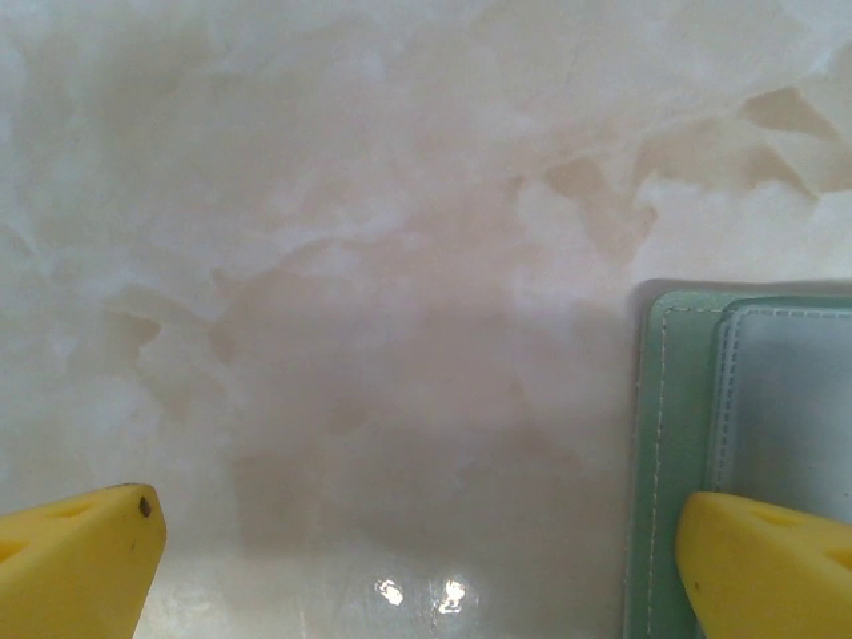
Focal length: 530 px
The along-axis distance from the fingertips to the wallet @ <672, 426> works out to 0.9 centimetres.
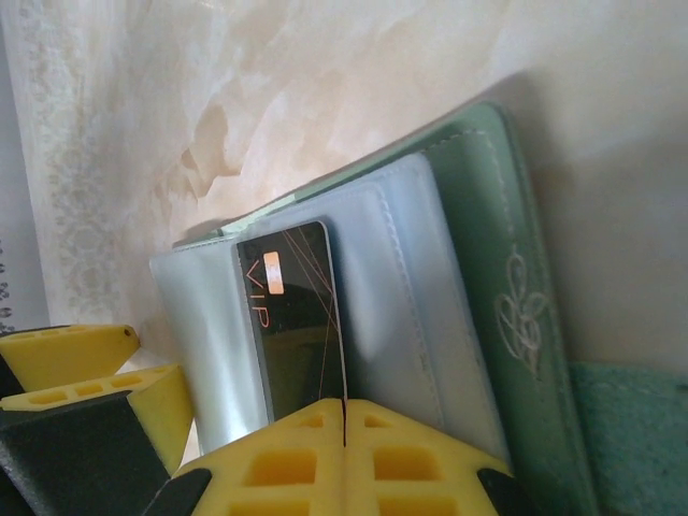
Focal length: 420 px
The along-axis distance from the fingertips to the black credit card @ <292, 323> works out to 2.5 centimetres.
